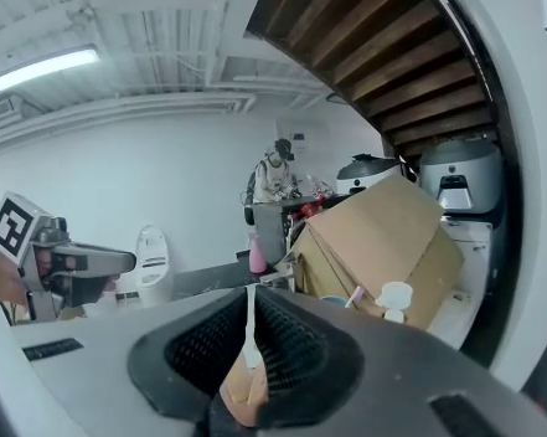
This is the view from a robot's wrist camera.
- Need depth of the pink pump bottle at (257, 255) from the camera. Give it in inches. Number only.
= 36.5
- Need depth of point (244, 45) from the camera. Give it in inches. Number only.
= 52.2
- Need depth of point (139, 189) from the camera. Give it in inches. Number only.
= 81.5
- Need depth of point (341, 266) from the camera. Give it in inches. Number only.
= 18.2
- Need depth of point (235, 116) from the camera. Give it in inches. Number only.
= 100.0
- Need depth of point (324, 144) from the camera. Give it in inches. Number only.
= 129.5
